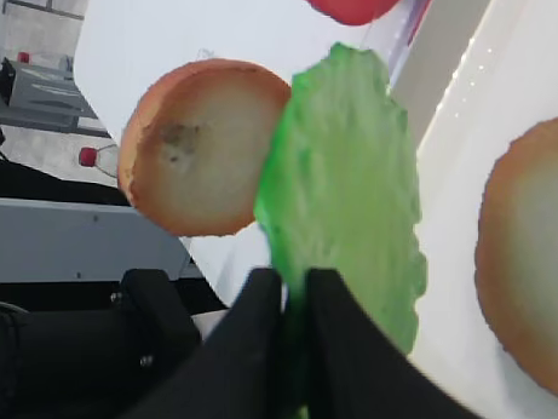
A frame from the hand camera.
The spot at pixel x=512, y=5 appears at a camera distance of 23.2 cm.
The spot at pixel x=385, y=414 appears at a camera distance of 6.9 cm.
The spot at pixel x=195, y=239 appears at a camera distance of 41.5 cm.
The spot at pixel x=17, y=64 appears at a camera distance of 109.7 cm.
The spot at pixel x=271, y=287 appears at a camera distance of 10.8 cm.
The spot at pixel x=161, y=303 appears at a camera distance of 44.3 cm.
